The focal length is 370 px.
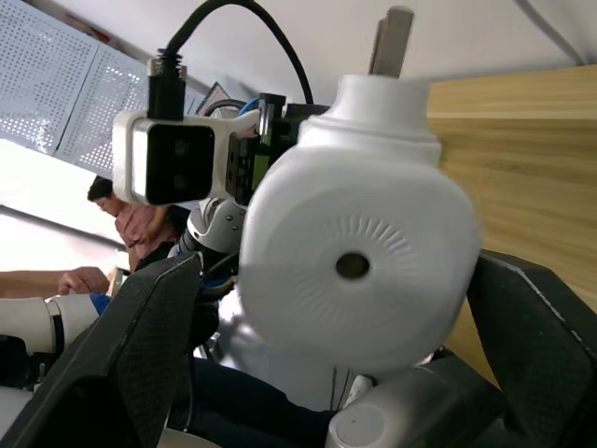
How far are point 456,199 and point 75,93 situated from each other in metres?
1.42

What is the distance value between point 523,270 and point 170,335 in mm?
76

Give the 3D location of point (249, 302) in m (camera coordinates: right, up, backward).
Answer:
(-0.013, -0.019, -0.091)

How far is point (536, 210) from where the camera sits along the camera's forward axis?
314 millimetres

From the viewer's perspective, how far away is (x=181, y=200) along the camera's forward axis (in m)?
0.17

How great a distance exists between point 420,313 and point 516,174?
0.32 meters

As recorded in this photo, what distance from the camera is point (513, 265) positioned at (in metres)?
0.08

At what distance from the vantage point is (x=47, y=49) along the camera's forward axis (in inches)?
44.13

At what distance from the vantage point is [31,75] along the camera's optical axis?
111.9 centimetres

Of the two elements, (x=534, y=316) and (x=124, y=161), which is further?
(x=124, y=161)

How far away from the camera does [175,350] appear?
82 mm

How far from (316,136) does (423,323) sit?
0.05 metres

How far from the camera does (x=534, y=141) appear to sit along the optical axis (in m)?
0.34

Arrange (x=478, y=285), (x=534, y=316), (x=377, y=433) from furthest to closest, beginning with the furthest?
(x=377, y=433)
(x=478, y=285)
(x=534, y=316)

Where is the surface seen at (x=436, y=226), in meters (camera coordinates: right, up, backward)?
(0.030, 0.000, -0.080)

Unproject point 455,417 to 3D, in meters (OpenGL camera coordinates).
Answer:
(0.173, -0.212, -0.404)

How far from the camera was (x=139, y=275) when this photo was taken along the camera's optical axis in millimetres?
78

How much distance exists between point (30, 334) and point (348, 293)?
313 mm

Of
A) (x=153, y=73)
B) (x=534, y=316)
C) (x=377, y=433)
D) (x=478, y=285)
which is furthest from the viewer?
(x=377, y=433)

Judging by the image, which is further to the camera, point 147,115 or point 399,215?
point 147,115

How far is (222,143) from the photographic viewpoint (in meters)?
0.18

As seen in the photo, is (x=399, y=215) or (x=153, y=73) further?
(x=153, y=73)
